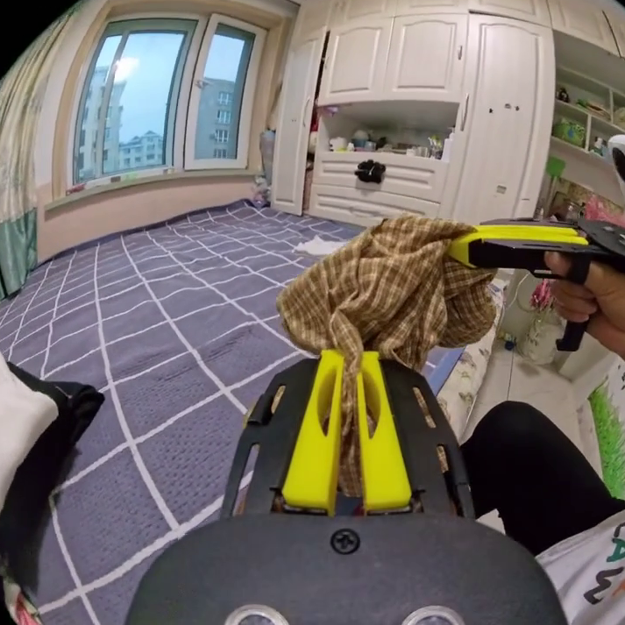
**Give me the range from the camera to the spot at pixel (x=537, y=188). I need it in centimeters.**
76.1

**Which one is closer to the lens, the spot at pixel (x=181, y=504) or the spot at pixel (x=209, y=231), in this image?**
spot at pixel (x=181, y=504)

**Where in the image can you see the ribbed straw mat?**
ribbed straw mat not visible

